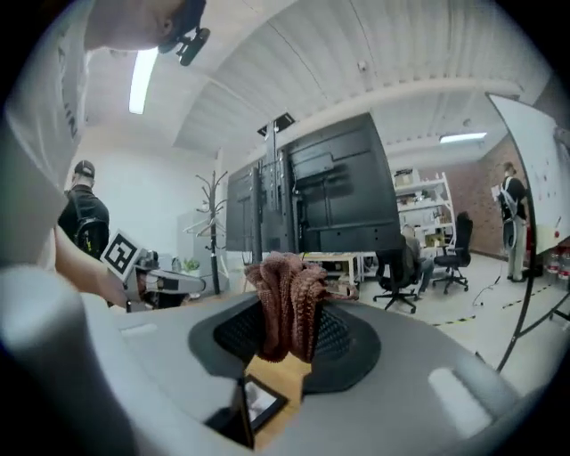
Q: In this picture, how far from the camera is the cloth seen at [287, 301] in inches? No need to be exact. Digits only.
A: 3
Q: What distance is the spot at [316, 158] from the camera at in inches? No need to be exact. Digits only.
A: 22
Q: Tell me the distance from the viewpoint to the spot at [219, 238]. Measure in inches. No need to be exact. Digits only.
A: 45
Q: Checking: how far is the spot at [242, 230] from my camera right now in inches? No need to be exact. Digits only.
A: 37
Q: How far does the spot at [169, 214] lie from the point of view of this shot in inches? No need to be exact. Digits only.
A: 64
